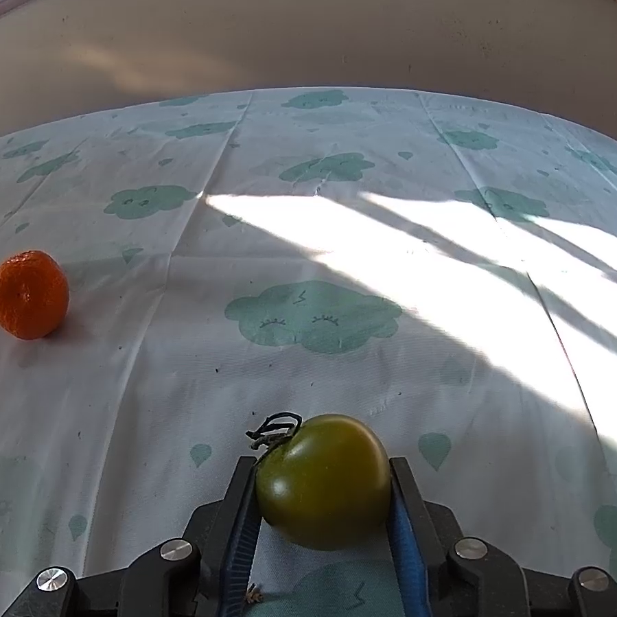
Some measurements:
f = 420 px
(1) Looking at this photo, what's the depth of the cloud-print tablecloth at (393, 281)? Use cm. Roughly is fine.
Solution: 19 cm
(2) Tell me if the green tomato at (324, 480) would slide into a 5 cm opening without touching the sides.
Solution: yes
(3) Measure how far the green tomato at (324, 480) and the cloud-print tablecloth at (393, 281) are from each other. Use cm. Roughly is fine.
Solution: 12 cm
